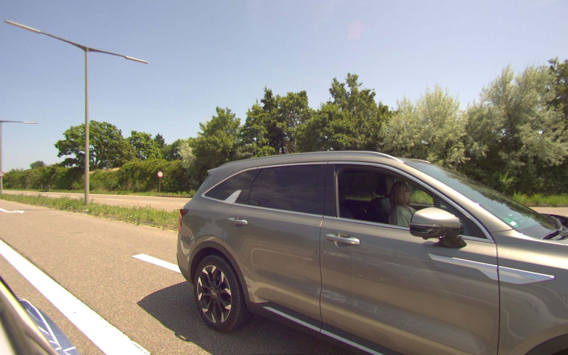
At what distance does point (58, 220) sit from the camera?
40.2 ft

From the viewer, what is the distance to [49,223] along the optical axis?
11.5m

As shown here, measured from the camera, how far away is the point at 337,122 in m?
22.4

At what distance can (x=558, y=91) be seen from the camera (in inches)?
782

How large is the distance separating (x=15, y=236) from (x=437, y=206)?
1104 centimetres

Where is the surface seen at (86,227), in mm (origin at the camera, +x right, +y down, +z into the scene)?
(-6595, 1708, 10099)

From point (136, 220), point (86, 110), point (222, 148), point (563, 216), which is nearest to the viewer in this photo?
point (563, 216)

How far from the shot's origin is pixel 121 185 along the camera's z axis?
145 feet

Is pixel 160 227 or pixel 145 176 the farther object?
pixel 145 176

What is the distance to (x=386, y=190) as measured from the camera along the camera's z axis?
2.99 meters

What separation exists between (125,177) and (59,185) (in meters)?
29.9

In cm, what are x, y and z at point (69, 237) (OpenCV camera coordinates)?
(-591, 167, 828)

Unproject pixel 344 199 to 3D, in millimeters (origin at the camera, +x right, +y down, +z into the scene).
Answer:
(506, 174, 2310)

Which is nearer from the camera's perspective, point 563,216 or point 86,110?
point 563,216

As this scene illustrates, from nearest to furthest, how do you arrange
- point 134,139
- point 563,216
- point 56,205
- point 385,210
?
point 563,216 → point 385,210 → point 56,205 → point 134,139

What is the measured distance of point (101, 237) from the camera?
826 centimetres

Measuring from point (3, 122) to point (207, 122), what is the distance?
86.9ft

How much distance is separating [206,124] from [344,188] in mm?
33620

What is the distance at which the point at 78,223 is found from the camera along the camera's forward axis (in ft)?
37.3

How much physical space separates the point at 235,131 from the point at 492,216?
94.1ft

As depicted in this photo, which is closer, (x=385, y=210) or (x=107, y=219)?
(x=385, y=210)

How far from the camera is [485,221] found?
282cm

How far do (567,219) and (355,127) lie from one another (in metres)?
22.0
